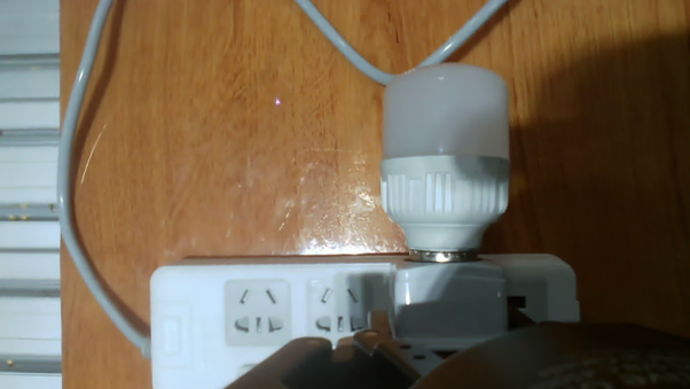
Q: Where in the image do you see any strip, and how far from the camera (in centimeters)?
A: (245, 321), 26.4cm
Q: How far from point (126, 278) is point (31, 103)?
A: 11.9cm
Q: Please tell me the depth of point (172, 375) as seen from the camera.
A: 26.8cm
